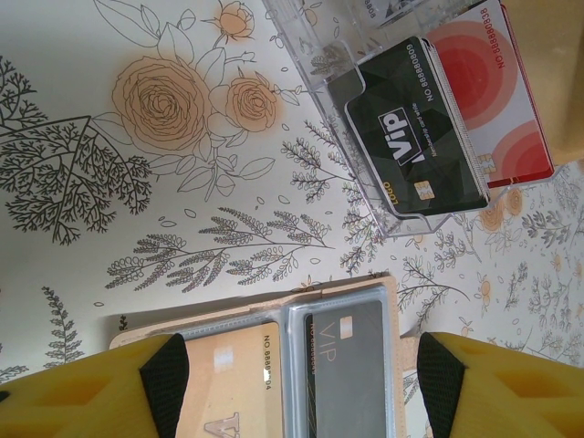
**Between the claim that the dark grey card seen at (347, 374) is further left than the red card seen at (493, 82) and the claim that the red card seen at (493, 82) is further left than the dark grey card seen at (347, 374), which is correct, the first claim or the second claim?**
the first claim

**Starting your eye at the orange-tan card seen at (229, 384) in the image and moving it to the red card seen at (493, 82), does your gaze move right or left?**
right

**Between the orange-tan card seen at (229, 384) and the black card seen at (415, 137), which would max() with key set to pixel x return, the orange-tan card seen at (229, 384) or the black card seen at (415, 137)?**
the black card

**If the image were displayed upside down on a monitor, which of the red card seen at (493, 82) or the dark grey card seen at (347, 374) would a viewer see further down the screen?**
the red card

